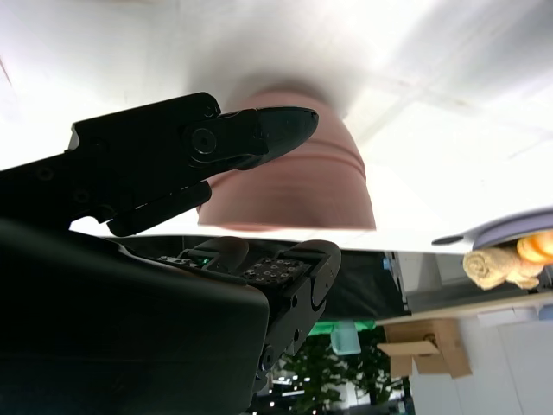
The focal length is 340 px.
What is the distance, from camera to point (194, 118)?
0.295 ft

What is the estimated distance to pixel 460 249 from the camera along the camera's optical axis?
0.76m

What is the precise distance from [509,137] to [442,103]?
0.370ft

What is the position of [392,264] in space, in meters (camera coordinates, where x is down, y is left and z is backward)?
(0.169, -0.356, -1.066)

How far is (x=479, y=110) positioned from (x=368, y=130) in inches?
3.64

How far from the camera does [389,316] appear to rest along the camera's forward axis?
1.05 meters

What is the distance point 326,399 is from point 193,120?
14.216 ft

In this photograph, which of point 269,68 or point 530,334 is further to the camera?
point 530,334

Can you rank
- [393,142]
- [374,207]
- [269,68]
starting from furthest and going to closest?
1. [374,207]
2. [393,142]
3. [269,68]

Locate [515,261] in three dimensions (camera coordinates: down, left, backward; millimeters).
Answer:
(87, -401, -571)

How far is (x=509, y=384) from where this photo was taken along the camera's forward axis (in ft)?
5.85

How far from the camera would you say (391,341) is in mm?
2144

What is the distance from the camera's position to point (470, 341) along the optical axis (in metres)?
1.95

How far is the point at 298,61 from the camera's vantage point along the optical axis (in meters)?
0.21

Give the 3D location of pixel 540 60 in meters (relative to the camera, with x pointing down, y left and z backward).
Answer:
(-0.106, -0.184, -0.237)

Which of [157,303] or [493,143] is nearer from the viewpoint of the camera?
[157,303]

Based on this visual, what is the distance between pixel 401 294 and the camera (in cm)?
107.6

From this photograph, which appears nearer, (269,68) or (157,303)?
(157,303)

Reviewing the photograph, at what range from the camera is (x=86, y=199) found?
2.89 inches

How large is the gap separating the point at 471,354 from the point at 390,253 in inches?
53.26

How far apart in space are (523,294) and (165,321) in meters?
1.89

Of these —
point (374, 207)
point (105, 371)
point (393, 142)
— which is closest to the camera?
point (105, 371)

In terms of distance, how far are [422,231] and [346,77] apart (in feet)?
1.47
